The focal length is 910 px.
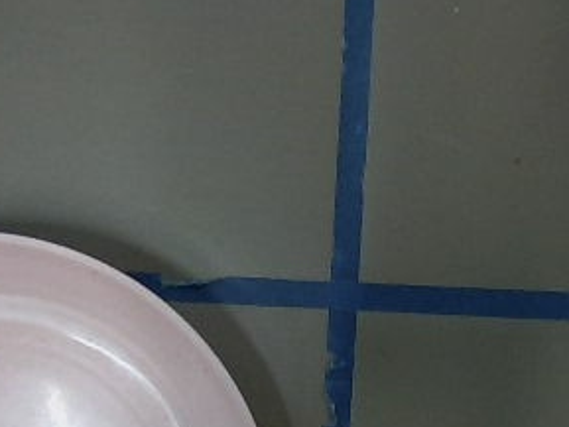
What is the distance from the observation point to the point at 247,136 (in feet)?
1.054

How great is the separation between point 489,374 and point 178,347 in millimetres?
109

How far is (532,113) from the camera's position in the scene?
1.038ft

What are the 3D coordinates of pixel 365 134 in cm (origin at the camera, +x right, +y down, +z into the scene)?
(2.8, -2.7, 31.9)

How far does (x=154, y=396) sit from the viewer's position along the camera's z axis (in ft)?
1.044

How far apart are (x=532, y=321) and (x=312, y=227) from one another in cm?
8.4

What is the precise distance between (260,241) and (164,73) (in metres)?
0.066

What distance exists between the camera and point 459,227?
1.041ft

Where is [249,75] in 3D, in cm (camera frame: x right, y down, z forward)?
(-1.2, -4.7, 32.1)

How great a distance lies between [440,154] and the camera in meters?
0.318

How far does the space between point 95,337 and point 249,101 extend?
9.8 centimetres

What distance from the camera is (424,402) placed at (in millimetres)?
317

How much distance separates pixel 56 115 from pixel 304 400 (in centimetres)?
13.2

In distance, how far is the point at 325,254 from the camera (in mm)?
319

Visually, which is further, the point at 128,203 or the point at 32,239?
the point at 128,203

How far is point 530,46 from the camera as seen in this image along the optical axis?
31.7 cm

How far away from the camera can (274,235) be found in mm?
320

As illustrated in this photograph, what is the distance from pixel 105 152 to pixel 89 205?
1.9cm

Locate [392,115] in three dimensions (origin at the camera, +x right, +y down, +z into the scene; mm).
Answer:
(37, -33, 319)

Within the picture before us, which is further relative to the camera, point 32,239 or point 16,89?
point 16,89
